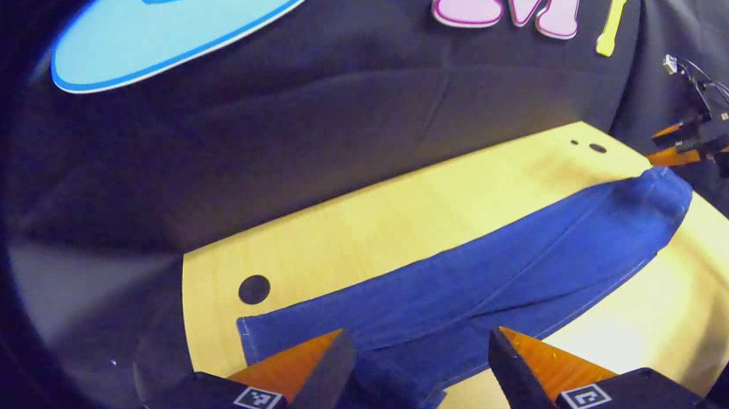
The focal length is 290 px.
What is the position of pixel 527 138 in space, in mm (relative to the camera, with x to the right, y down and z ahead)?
(396, -193, 592)

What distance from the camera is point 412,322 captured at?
0.999 feet

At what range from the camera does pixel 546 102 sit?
48.6cm

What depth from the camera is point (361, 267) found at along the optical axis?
384 millimetres

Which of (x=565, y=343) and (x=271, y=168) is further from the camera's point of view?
(x=271, y=168)

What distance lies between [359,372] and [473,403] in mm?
132

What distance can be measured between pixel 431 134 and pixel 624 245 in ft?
1.343

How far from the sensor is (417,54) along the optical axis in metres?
0.301

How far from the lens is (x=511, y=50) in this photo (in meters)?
0.338

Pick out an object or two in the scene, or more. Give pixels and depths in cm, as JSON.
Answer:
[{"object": "yellow wooden table", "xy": [403, 214], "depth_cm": 45.6}, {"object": "cuffs", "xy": [378, 406], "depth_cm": 22.1}]

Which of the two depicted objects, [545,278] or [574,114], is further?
[574,114]

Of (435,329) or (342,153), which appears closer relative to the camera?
(435,329)

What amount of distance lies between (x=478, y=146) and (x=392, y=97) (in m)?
0.273

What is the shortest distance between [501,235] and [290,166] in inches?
13.18

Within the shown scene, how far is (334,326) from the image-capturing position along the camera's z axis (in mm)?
313

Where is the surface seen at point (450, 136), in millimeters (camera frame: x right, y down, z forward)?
(148, -138, 464)

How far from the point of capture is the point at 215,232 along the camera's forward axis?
41.8 centimetres

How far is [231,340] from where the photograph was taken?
306 millimetres
